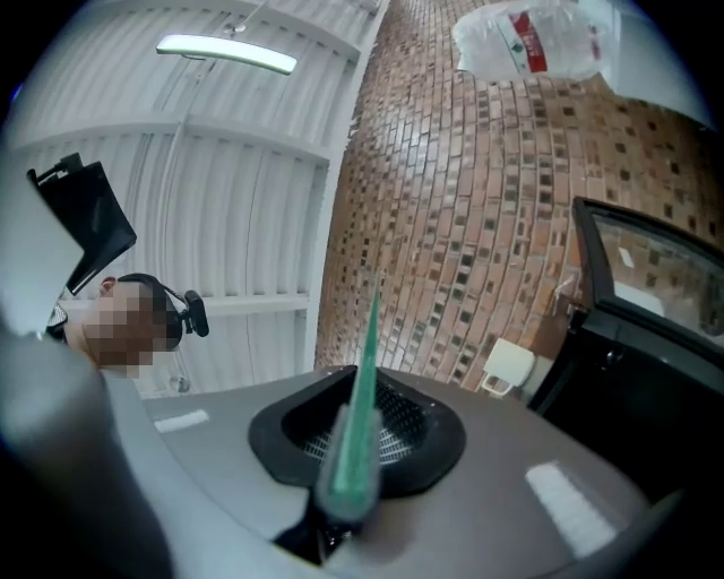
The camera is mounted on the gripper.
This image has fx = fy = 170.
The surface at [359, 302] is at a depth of 1098 mm.
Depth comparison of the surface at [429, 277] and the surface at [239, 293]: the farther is the surface at [239, 293].
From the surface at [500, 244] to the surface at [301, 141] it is 1741 mm.
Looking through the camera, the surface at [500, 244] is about 495 mm away.
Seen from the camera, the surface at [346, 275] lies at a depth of 1199 mm.
